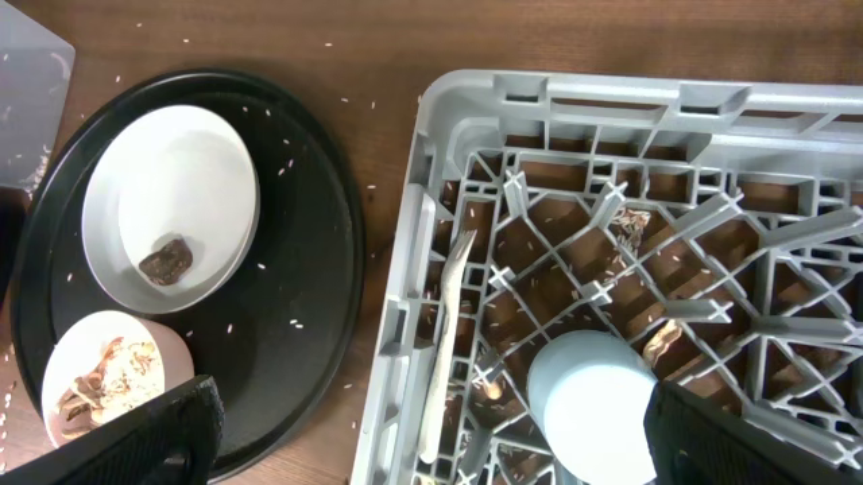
To grab the cup, should the gripper head left or right in the camera's view?
Right
If the robot's leftward approach in the camera view was meant to end in line with the cup, which error did it make, overshot or stopped short?
Overshot
